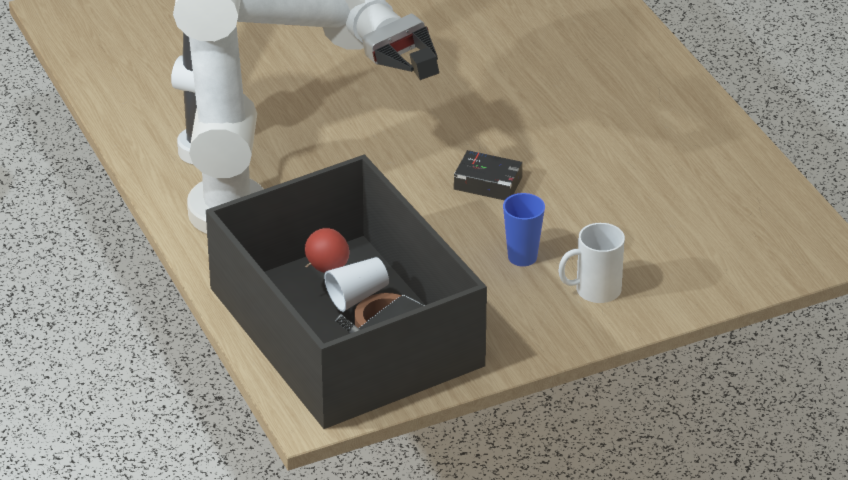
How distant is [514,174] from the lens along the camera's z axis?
16.036 ft

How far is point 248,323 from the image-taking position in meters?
4.591

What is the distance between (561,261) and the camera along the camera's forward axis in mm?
4636

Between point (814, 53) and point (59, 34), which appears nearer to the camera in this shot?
point (59, 34)

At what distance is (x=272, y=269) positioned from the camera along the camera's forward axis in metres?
4.739

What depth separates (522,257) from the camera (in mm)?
4735

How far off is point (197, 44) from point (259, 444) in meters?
1.032

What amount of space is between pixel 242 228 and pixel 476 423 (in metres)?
0.917

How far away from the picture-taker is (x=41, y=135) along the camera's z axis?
6.095 metres

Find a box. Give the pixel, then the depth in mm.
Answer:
(488, 175), 4886 mm

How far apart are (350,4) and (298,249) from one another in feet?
1.399

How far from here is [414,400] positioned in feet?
14.730

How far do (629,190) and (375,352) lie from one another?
2.378ft

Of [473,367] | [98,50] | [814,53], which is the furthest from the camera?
[814,53]

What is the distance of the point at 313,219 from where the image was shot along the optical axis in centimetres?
472.4

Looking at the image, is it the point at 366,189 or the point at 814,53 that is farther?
the point at 814,53

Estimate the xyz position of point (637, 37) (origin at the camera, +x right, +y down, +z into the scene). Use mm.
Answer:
(403, -382, 5272)

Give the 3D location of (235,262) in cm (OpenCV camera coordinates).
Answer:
(-30.7, 3.7, 455.1)
